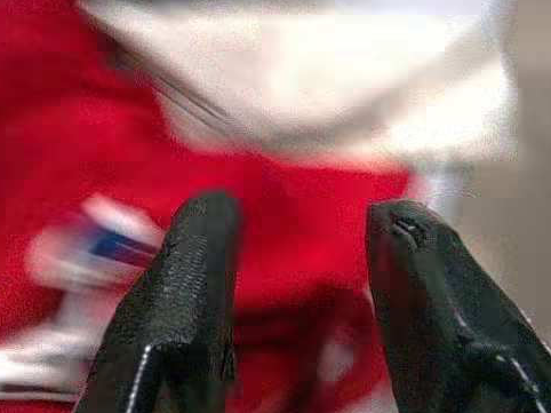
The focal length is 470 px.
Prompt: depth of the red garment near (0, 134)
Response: Approx. 0.196 metres.

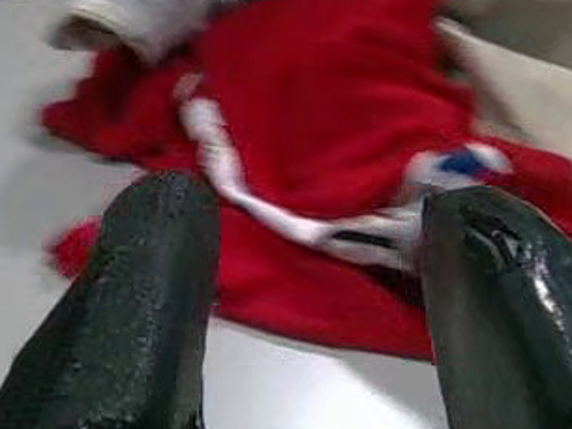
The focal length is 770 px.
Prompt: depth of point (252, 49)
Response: Approx. 0.406 metres.

